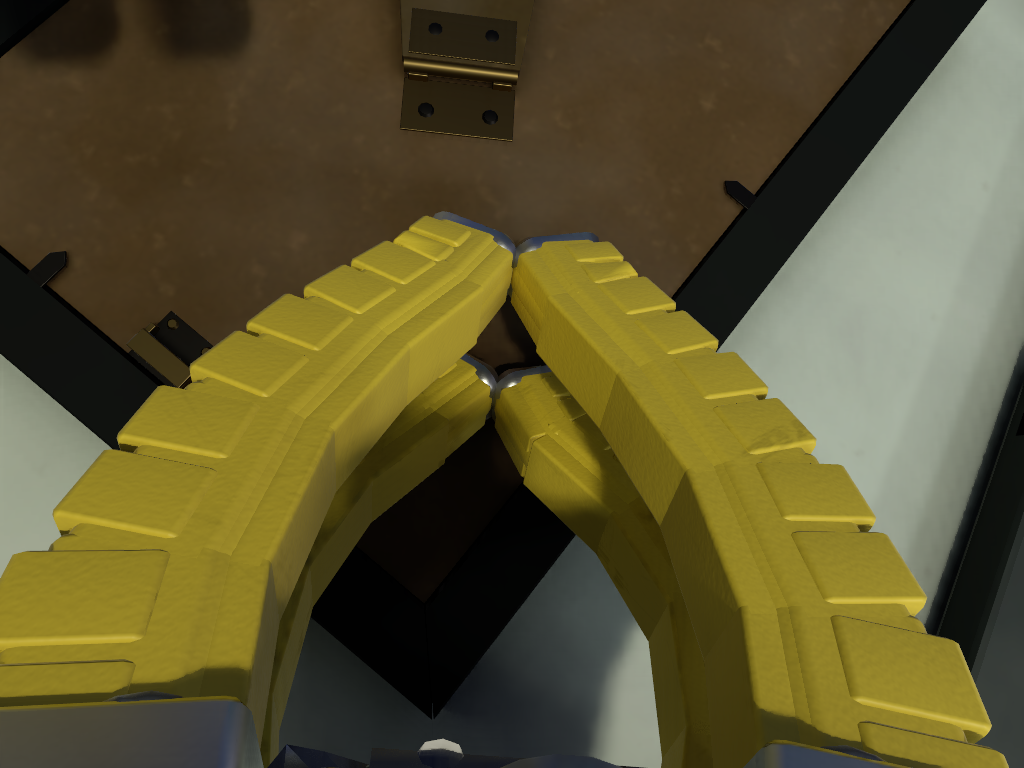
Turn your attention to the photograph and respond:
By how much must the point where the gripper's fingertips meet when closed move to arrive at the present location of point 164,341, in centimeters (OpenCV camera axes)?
(-7.6, 0.4, 0.4)

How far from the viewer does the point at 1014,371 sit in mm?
190

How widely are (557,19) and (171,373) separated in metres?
0.130

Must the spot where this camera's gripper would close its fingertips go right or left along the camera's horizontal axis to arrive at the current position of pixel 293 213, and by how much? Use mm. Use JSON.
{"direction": "left", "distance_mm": 50}

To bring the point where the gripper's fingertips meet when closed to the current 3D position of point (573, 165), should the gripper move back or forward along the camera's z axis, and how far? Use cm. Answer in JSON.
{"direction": "forward", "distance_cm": 2.3}

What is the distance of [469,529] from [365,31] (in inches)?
4.95

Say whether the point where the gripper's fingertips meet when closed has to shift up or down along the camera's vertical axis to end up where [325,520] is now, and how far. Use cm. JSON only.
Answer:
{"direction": "down", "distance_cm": 3.6}

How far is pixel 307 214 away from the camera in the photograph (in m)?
0.159

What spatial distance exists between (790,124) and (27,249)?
0.621 feet

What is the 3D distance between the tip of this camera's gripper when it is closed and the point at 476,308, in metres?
0.030

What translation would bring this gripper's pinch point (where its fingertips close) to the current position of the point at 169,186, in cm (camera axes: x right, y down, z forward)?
(-7.8, -3.2, 1.0)

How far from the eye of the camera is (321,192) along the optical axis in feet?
0.526

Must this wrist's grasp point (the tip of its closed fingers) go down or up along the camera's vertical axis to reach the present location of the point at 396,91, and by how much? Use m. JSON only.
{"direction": "up", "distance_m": 0.059}

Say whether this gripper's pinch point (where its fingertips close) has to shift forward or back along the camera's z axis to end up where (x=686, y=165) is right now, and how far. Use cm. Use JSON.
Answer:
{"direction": "forward", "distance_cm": 2.7}

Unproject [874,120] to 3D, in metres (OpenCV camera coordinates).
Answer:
(0.098, -0.071, 0.181)

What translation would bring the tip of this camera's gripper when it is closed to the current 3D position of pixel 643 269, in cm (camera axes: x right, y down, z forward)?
(3.5, -1.5, 2.1)

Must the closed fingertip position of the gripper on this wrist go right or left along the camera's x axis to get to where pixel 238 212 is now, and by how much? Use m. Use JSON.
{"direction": "left", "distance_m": 0.062}

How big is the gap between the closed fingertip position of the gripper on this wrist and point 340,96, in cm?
7.2

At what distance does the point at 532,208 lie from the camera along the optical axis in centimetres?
16.6

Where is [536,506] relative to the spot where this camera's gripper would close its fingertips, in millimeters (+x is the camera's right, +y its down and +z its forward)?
(8, 42, 7)
